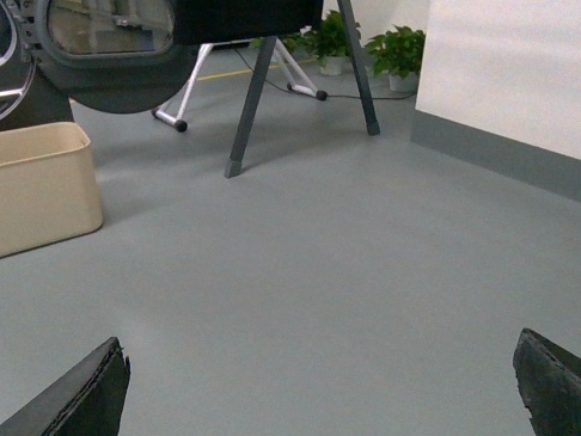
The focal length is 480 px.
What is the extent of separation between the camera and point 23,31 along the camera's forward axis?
48.80 inches

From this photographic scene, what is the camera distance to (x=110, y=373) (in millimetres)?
88

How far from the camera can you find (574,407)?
0.082 meters

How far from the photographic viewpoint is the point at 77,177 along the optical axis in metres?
1.126

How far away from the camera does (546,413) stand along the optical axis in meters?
0.089

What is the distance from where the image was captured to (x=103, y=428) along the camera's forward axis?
8.5 cm

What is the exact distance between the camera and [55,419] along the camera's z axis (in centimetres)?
7.1

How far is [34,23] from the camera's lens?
122.2 cm
